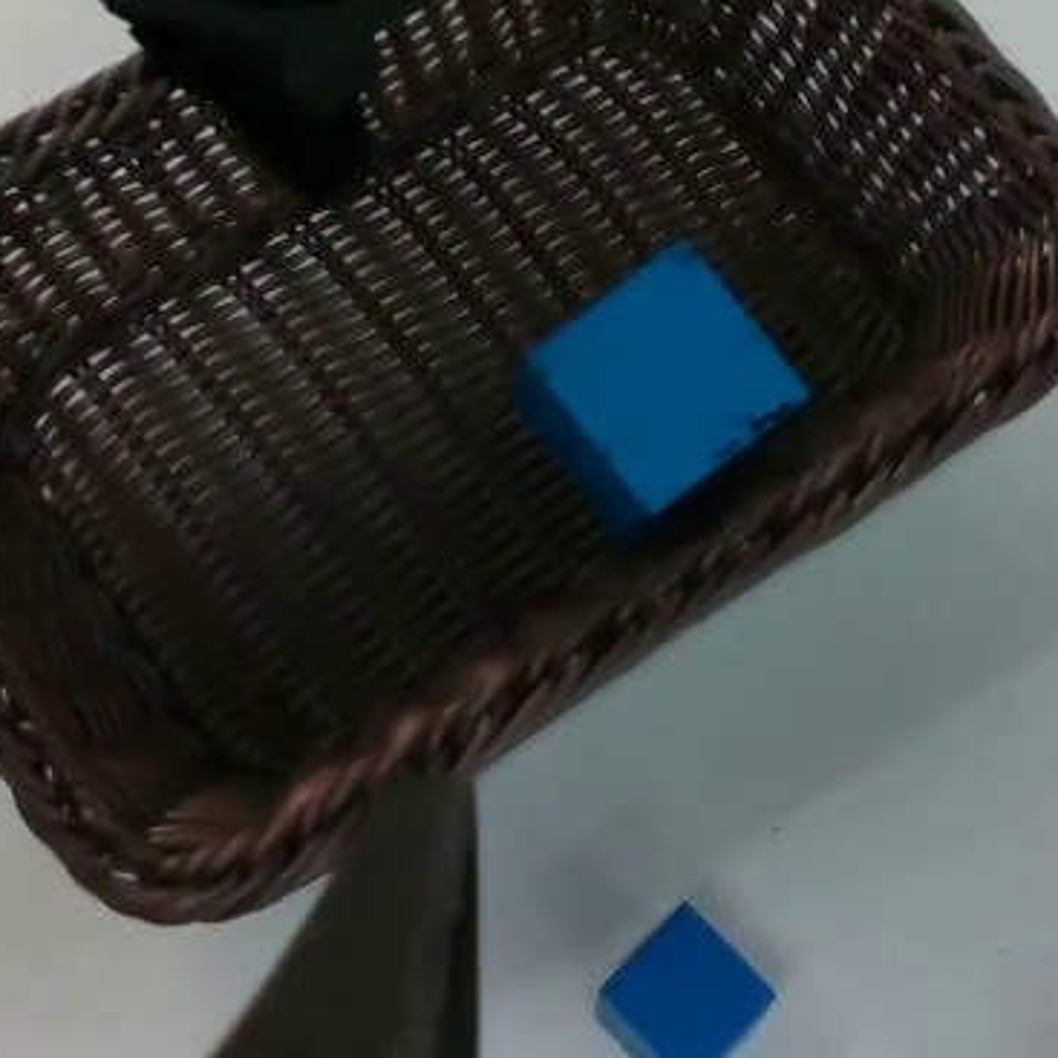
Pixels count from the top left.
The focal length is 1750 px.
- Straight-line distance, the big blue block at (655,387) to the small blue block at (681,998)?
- 13.9 cm
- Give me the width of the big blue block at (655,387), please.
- 6.3 cm
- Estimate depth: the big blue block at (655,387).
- 42.1 cm
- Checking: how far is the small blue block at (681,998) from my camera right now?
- 39.3 cm
